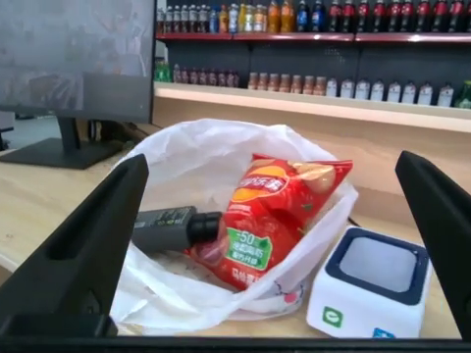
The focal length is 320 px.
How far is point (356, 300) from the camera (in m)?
0.28
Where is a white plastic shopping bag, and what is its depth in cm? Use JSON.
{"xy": [174, 293], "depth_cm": 30.9}
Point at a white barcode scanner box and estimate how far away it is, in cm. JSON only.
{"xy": [369, 284], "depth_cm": 29.1}
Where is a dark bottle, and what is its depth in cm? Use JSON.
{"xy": [169, 227], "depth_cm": 39.5}
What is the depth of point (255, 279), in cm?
33.2
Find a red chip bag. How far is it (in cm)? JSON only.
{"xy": [276, 221], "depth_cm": 36.2}
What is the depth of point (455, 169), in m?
0.55
